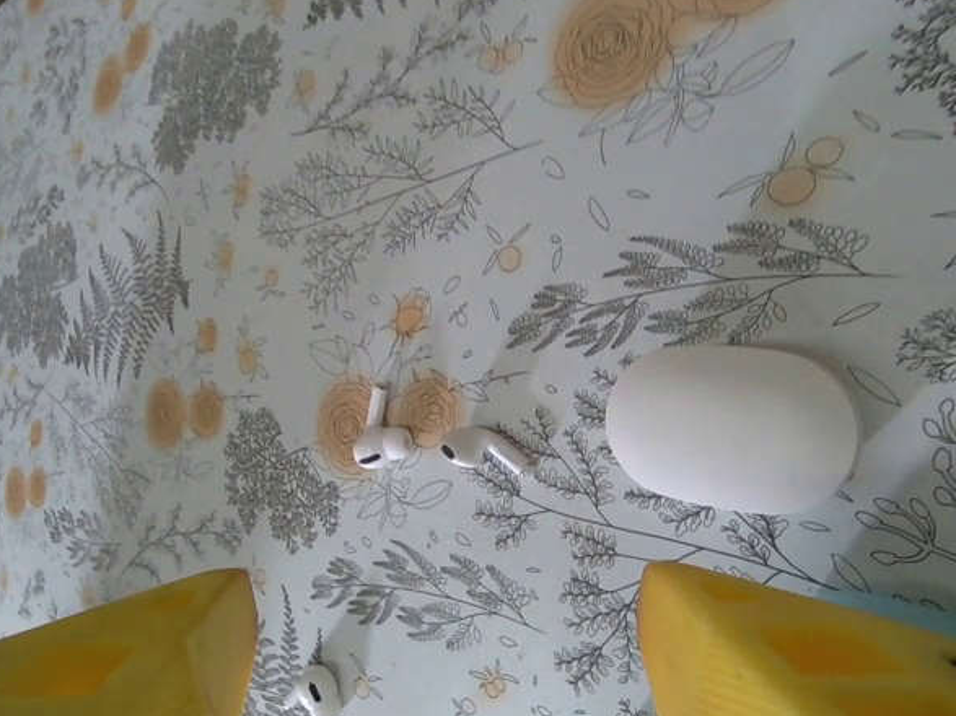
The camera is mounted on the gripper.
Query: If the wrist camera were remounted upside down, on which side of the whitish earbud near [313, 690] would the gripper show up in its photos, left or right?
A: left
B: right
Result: A
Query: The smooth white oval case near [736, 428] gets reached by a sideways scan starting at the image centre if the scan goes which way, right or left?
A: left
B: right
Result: B
